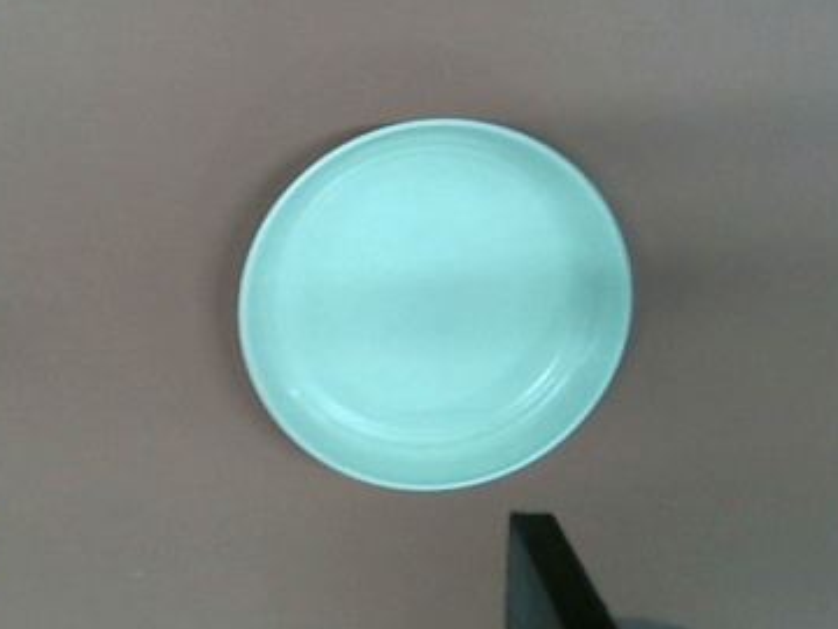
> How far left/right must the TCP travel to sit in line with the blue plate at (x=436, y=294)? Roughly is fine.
Maybe 8cm right.
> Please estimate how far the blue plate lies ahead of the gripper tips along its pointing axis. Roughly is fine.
31cm.
